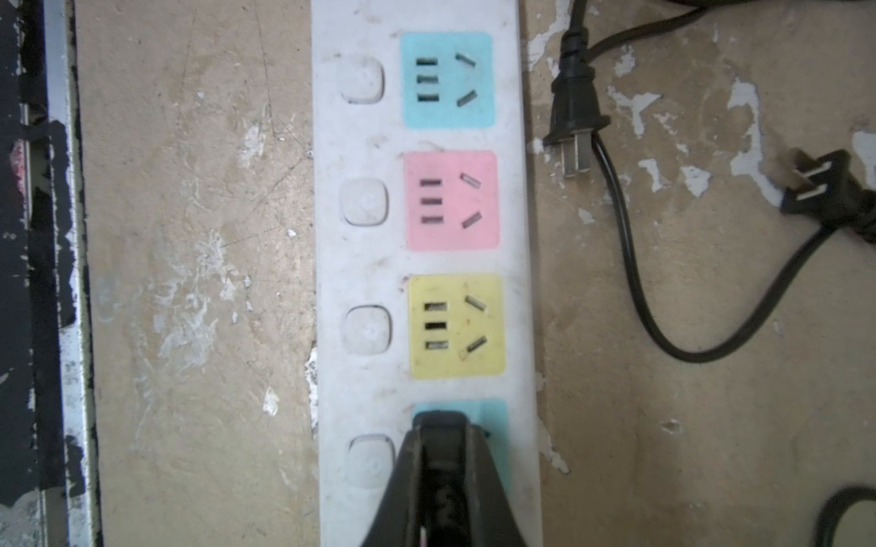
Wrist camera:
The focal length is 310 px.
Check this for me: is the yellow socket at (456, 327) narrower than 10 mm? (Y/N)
N

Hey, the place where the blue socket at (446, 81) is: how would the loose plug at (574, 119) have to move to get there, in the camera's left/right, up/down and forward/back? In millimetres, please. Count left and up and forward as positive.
[+51, +12, -4]

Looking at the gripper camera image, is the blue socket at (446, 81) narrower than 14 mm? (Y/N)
N

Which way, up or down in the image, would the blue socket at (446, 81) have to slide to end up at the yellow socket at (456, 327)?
down

